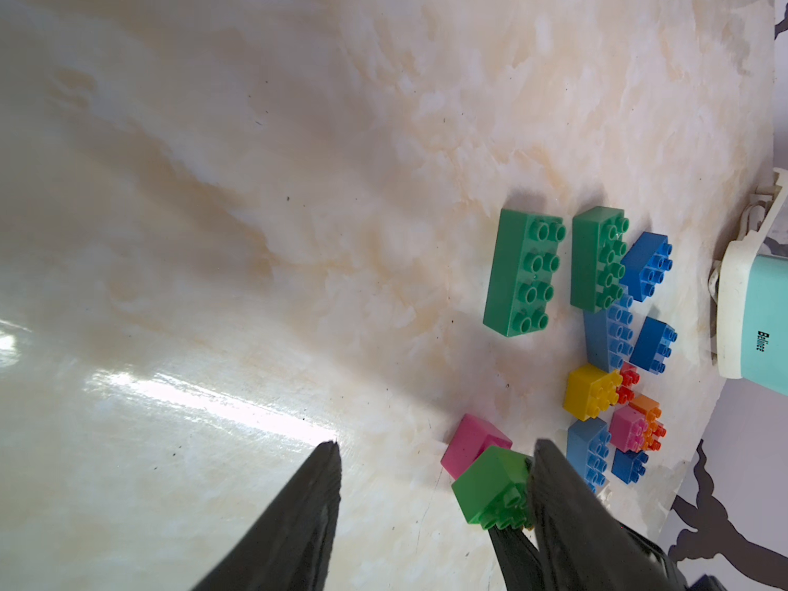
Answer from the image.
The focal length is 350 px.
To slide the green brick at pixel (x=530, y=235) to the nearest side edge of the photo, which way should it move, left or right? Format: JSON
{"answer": "right"}
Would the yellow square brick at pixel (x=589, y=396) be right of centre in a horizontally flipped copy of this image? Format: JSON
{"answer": "no"}
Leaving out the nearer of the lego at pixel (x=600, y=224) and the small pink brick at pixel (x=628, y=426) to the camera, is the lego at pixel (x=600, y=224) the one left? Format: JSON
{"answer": "no"}
